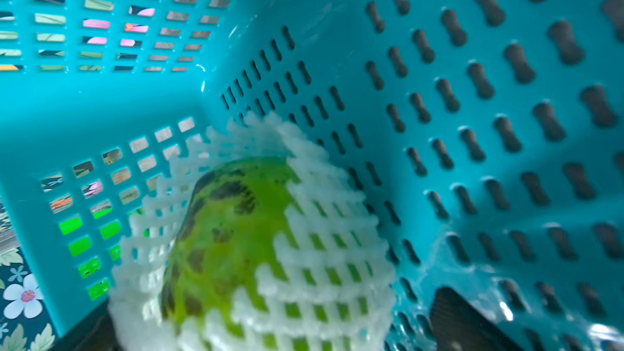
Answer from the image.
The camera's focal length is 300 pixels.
- the blue basket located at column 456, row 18 forward offset from the fingertips along the approach axis: 2.2 cm
- Up/down (gripper camera) from the tool axis to the blue basket: Up
- lateral correction for the blue basket: Right
